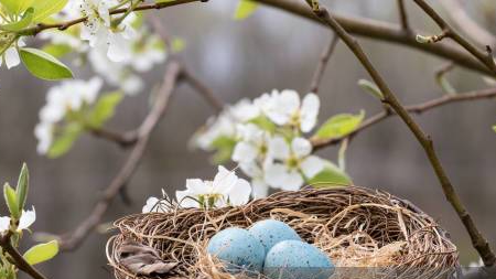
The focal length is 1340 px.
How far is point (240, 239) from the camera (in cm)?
57.0
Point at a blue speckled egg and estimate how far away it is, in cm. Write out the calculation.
Location: (298, 263)
Endpoints: (266, 259), (333, 267)
Apparent size = √((333 - 266)² + (267 - 259)²) = 67 px
Actual size ≈ 2.8 cm
Distance from the camera = focal length · actual size / apparent size = 1340 · 2.8 / 67 = 56.0 cm
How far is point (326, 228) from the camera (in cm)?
61.2
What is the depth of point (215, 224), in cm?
60.1
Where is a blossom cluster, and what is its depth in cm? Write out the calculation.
Location: (268, 139)
Endpoints: (202, 129), (322, 160)
Apparent size = √((322 - 202)² + (160 - 129)²) = 124 px
Actual size ≈ 5.6 cm
Distance from the camera = focal length · actual size / apparent size = 1340 · 5.6 / 124 = 60.5 cm
